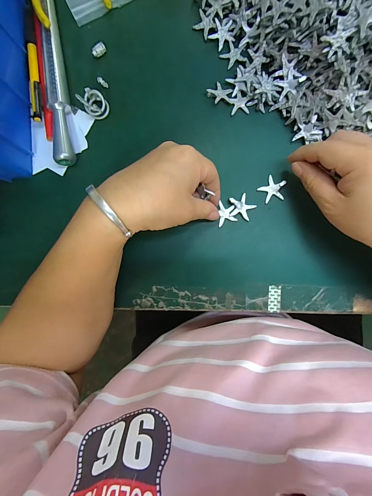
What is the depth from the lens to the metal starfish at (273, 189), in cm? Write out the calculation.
Opposite edges: (256, 190), (286, 181)
Real span across the line of sight ≈ 3.3 cm
Span in the image = √((286 - 256)² + (190 - 181)²) = 31 px
Focal length ≈ 250 px
Distance from the camera = focal length × real span / span in the image = 250 × 3.3 / 31 = 26.6 cm
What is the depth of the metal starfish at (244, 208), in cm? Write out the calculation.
Opposite edges: (244, 192), (244, 220)
Real span across the line of sight ≈ 2.9 cm
Span in the image = 220 - 192 = 28 px
Distance from the camera = focal length × real span / span in the image = 250 × 2.9 / 28 = 25.9 cm
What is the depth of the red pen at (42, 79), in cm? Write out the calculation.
Opposite edges: (35, 13), (50, 141)
Real span across the line of sight ≈ 13.8 cm
Span in the image = √((50 - 35)² + (141 - 13)²) = 129 px
Distance from the camera = focal length × real span / span in the image = 250 × 13.8 / 129 = 26.7 cm
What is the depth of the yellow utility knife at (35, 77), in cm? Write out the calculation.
Opposite edges: (32, 43), (37, 121)
Real span across the line of sight ≈ 8.3 cm
Span in the image = √((37 - 32)² + (121 - 43)²) = 78 px
Distance from the camera = focal length × real span / span in the image = 250 × 8.3 / 78 = 26.6 cm
